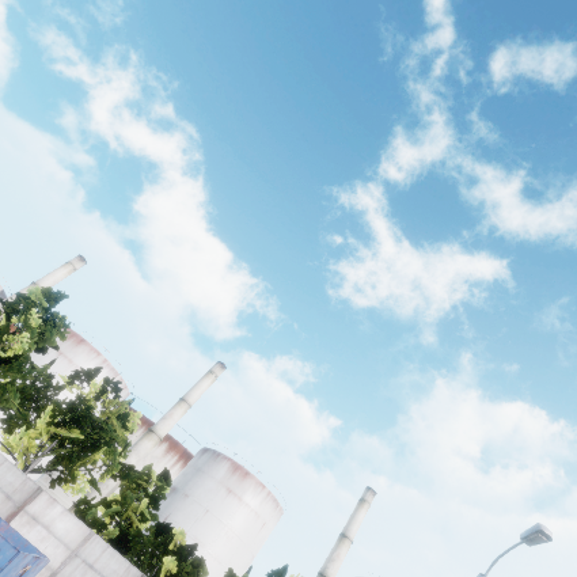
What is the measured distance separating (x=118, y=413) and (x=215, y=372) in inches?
1212

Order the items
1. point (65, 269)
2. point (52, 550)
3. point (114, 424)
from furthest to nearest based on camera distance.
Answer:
point (65, 269), point (114, 424), point (52, 550)

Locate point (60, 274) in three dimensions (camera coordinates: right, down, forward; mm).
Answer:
(-28871, -1460, 59473)

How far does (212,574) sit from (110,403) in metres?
29.3

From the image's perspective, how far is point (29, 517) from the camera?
1912 centimetres

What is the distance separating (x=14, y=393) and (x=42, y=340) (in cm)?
322

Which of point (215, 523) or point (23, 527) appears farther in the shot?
point (215, 523)

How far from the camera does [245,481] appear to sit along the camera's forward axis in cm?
4934

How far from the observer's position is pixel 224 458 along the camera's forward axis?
168 ft

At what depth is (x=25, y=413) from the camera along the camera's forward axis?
23.6 m

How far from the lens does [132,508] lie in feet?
86.4

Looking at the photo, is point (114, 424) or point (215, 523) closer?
point (114, 424)

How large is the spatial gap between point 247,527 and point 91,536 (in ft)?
108

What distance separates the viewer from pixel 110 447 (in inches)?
1021

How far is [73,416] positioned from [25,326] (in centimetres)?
635

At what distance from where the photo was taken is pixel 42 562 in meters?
15.6

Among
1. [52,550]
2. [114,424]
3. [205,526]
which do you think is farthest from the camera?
[205,526]

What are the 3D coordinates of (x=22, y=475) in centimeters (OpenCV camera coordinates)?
(-1129, 816, 1978)

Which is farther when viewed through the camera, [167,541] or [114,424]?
[114,424]

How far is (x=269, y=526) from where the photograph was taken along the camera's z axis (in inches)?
1979

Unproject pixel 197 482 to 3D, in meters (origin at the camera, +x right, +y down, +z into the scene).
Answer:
(-9.87, 21.97, 49.38)

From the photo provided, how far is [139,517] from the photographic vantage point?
27.2m

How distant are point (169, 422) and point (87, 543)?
32590 millimetres
